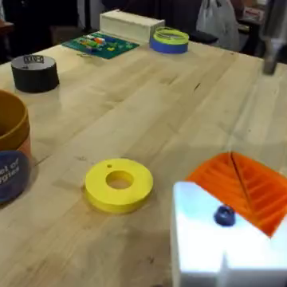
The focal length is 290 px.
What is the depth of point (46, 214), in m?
0.348
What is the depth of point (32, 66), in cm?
58.6
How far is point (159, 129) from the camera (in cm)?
52.5
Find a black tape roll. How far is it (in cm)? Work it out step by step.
Location: (34, 73)
Endpoints: (13, 77), (56, 70)
Size in pixels = √((56 - 13)² + (77 - 70)²) = 44 px
Actual size ≈ 8.3 cm
Depth = focal length × actual size / size in pixels = 290 × 8.3 / 44 = 54.7 cm
